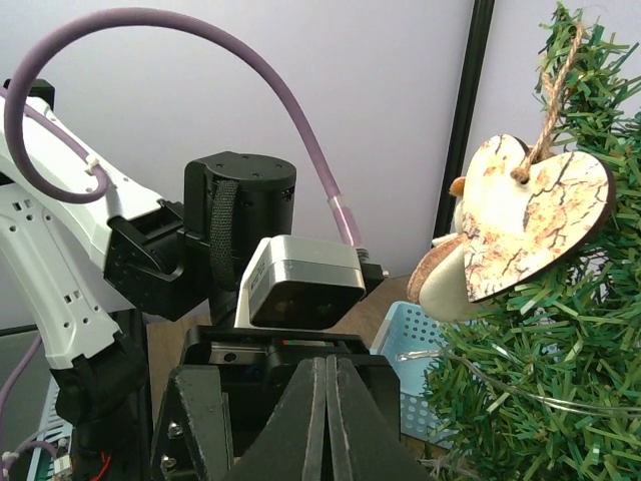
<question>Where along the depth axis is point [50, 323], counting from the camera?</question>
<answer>0.402 m</answer>
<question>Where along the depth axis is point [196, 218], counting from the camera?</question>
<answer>0.260 m</answer>
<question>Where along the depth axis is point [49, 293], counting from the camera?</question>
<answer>0.397 m</answer>
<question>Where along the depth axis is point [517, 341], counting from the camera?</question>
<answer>0.167 m</answer>
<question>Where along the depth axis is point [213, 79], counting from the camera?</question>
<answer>0.663 m</answer>
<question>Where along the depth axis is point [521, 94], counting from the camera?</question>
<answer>0.769 m</answer>
